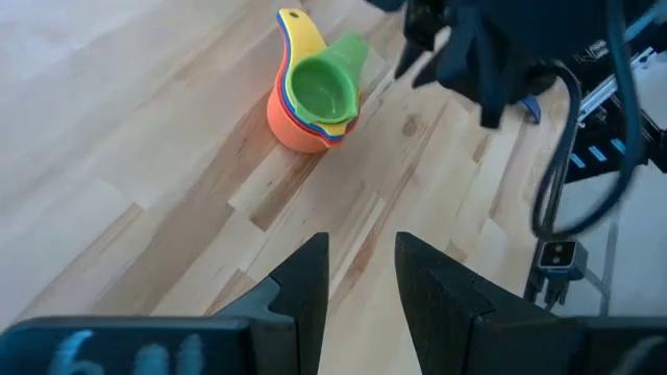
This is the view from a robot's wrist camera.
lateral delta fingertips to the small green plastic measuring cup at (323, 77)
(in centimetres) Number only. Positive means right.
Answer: -2.3
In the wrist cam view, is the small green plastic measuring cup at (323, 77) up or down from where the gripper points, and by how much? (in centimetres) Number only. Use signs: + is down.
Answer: -4.7
